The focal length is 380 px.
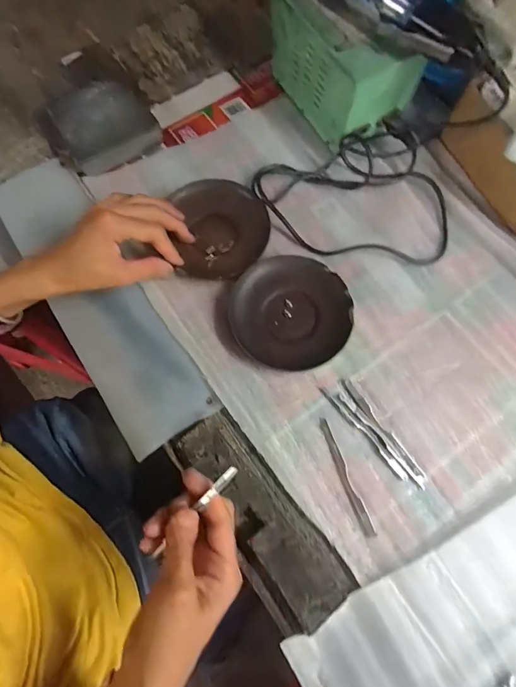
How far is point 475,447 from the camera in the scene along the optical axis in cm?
34.8

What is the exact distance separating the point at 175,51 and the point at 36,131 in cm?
20.4

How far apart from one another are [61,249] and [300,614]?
0.353m

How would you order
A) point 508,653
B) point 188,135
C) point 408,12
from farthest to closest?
point 188,135, point 408,12, point 508,653

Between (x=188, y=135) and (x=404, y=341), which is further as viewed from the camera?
(x=188, y=135)

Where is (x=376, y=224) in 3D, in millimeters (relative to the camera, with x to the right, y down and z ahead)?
(124, -125, 403)

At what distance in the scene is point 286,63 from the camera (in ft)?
1.412

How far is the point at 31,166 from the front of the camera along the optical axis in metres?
0.446

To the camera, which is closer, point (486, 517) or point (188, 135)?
point (486, 517)

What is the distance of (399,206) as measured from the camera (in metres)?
0.408

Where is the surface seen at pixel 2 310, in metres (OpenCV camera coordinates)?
(-0.225, -0.029, 0.338)

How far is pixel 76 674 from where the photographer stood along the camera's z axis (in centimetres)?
34.6

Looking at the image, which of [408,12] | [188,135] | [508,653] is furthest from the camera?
[188,135]

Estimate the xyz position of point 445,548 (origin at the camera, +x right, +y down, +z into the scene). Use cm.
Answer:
(15.1, 16.5, 30.9)

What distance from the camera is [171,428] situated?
0.350 meters

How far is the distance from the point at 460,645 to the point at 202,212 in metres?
0.447

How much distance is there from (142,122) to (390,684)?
1.882 ft

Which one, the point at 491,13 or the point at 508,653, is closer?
the point at 508,653

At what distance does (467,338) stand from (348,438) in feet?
0.519

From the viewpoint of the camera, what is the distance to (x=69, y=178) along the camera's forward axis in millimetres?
438

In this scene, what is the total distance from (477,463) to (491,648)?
0.452 ft

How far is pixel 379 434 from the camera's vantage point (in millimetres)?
346

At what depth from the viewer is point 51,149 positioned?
443mm
